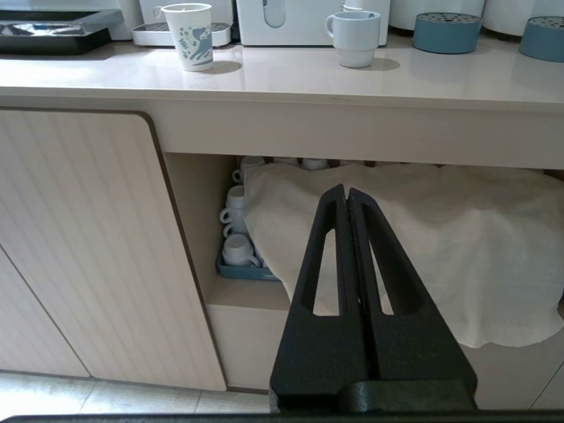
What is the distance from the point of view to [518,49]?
27.53 inches

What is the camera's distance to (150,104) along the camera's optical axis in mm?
598

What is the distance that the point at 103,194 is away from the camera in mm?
715

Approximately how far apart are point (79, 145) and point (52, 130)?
4.5 cm

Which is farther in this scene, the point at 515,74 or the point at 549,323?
the point at 549,323

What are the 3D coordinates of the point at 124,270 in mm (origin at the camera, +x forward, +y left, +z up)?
(837, 330, -124)

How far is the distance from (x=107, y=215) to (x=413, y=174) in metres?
0.65

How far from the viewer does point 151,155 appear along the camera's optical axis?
0.64 m

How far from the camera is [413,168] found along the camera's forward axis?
2.885 ft

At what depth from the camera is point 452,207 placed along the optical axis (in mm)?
781

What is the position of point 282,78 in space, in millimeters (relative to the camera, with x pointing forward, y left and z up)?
(596, -2, 207)

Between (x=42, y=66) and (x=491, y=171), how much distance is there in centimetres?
92.6

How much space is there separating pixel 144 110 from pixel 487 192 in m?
0.68

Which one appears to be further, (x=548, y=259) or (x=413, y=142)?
(x=548, y=259)

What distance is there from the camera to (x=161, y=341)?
985 millimetres

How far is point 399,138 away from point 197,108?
307 mm

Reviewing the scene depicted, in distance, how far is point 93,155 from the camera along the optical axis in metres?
0.67

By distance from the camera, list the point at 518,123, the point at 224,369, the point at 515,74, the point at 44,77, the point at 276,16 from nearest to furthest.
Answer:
the point at 518,123 < the point at 515,74 < the point at 44,77 < the point at 276,16 < the point at 224,369

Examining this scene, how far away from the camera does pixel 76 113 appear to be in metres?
0.62

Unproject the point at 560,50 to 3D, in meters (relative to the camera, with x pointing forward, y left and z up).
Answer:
(0.615, -0.476, 0.276)

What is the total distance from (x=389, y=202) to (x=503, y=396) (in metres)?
0.63

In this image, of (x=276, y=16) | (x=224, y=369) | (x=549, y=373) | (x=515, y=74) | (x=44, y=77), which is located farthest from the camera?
(x=224, y=369)
